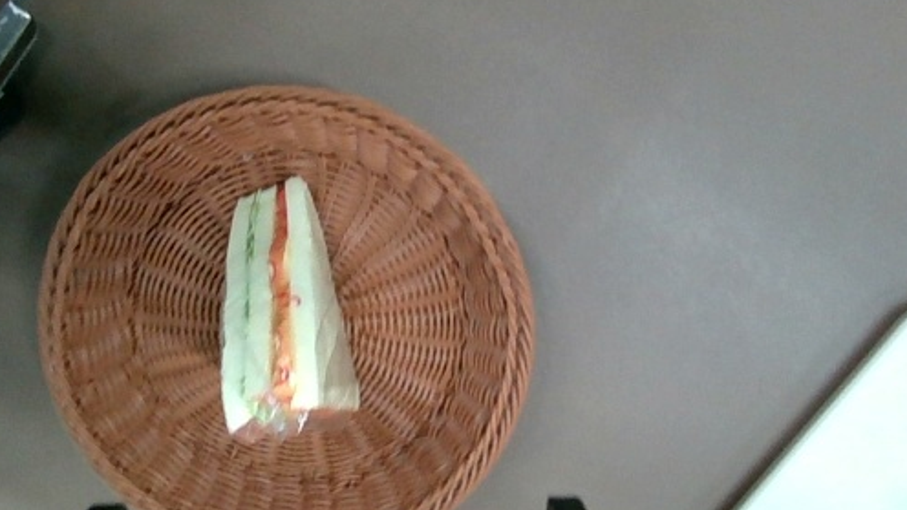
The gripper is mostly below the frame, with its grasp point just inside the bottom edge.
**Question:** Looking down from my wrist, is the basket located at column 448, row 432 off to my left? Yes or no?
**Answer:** No.

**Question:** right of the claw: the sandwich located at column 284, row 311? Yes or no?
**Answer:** No.

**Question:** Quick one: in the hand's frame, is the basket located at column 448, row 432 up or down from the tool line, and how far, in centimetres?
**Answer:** Down by 9.6 centimetres.

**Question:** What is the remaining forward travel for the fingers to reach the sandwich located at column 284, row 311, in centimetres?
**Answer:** Roughly 20.9 centimetres.

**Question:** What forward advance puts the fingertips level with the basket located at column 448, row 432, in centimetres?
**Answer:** Roughly 28.5 centimetres.

